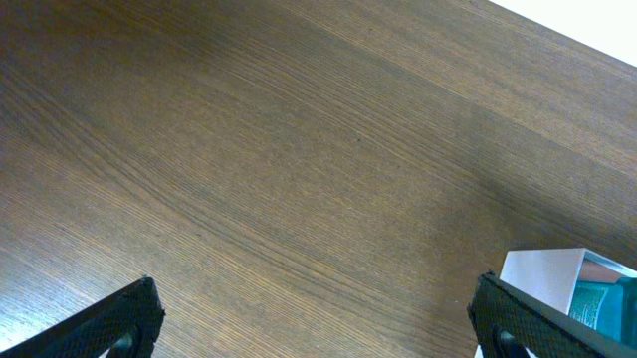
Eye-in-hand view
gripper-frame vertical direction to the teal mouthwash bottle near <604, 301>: Down.
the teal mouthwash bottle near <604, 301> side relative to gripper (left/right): Right.
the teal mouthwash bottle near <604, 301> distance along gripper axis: 3.6 inches.
